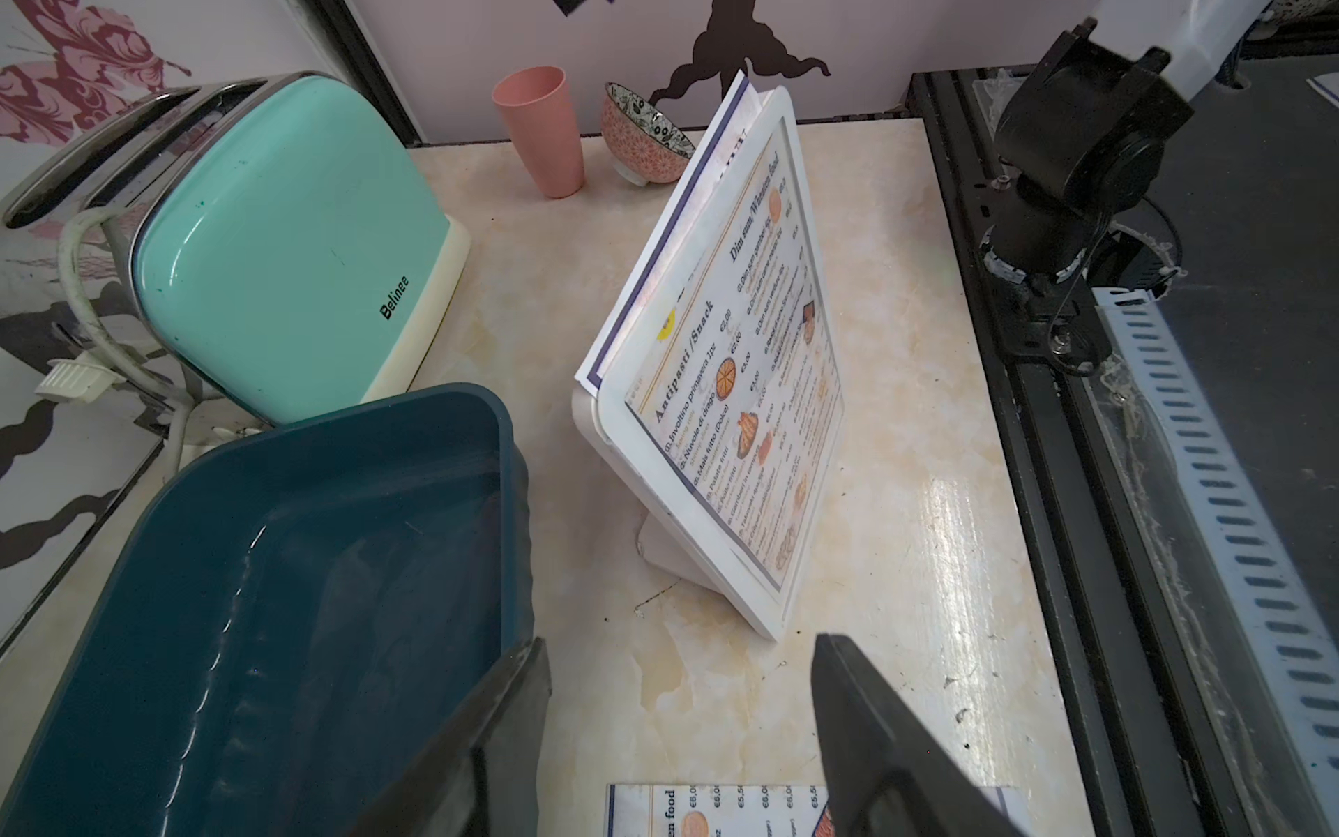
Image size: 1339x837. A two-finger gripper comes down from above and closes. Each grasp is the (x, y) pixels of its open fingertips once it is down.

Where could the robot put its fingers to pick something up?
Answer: [[651, 216], [875, 254]]

